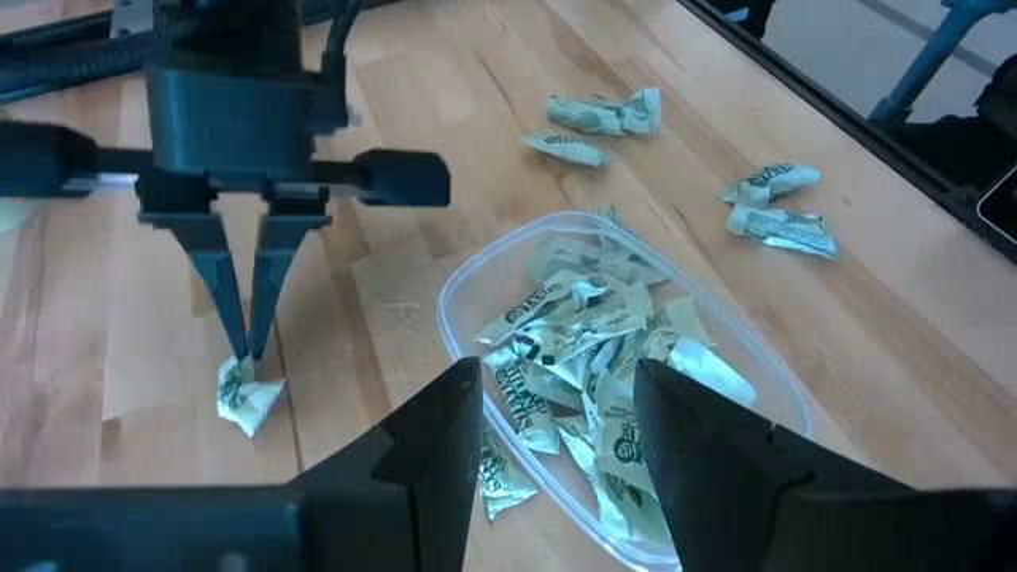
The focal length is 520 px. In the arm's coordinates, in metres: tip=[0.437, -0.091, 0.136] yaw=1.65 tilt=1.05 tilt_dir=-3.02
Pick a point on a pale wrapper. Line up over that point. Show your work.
Pale wrapper: at (245, 399)
Where the gripper would land: (563, 537)
Offset right in the image ≈ -0.139 m
Offset up in the image ≈ 0.055 m
Image right, in the arm's axes = (cos(yaw), sin(yaw)) = (cos(1.65), sin(1.65)) = (-0.079, 0.997)
Image up, in the arm's axes = (-sin(yaw), cos(yaw)) = (-0.997, -0.079)
Move = offset right · image right + offset up · image up = -0.139 · (-0.079, 0.997) + 0.055 · (-0.997, -0.079) = (-0.044, -0.143) m
New position = tip + move = (0.437, -0.091) + (-0.044, -0.143) = (0.393, -0.234) m
Distance to move = √((-0.044)² + (-0.143)²) = 0.150 m
Lined up to begin with (within 0.02 m)? 0.150 ≥ 0.02, so no
